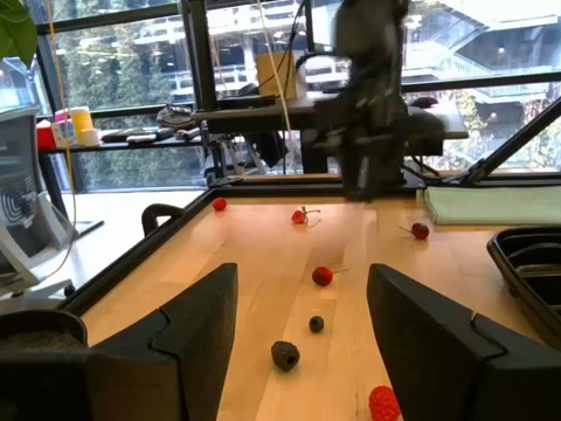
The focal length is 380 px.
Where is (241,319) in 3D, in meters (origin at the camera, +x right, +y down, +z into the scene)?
(-0.044, 0.123, 0.423)

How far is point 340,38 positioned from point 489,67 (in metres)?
2.983

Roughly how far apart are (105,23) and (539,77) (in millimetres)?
3491

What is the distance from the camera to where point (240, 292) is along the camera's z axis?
1.564 ft

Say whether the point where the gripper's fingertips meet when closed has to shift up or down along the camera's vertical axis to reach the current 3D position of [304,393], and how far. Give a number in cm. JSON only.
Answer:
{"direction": "down", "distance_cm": 13.4}

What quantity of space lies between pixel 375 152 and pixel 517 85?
308.1 centimetres

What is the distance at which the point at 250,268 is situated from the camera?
53.6 centimetres

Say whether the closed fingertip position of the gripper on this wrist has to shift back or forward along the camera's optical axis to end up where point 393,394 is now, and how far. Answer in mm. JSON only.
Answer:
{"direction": "forward", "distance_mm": 181}

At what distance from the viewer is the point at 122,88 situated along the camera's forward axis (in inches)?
129.72

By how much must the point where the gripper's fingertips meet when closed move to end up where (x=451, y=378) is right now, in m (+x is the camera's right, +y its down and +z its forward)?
(0.023, 0.009, -0.043)

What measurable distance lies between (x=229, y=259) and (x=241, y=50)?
115.93 inches

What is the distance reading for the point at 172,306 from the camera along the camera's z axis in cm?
7.5

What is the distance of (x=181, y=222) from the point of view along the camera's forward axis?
28.13 inches

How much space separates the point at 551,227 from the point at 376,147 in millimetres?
226

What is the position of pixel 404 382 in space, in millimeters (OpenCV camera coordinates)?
(28, 38, 84)

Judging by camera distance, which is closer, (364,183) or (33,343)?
(33,343)

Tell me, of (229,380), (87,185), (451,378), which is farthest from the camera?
(87,185)

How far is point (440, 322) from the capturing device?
0.233ft

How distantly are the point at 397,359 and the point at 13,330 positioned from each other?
0.297 metres

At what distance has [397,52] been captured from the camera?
437 millimetres

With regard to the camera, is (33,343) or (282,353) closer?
(33,343)

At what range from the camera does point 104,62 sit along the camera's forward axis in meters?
3.265

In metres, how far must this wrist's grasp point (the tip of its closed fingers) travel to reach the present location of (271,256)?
0.462

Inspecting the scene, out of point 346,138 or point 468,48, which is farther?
point 468,48

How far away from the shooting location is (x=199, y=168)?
3.350 metres

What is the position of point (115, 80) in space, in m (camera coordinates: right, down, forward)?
(-1.459, -1.147, 3.287)

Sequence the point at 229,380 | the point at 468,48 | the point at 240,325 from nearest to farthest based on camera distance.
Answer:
1. the point at 229,380
2. the point at 240,325
3. the point at 468,48
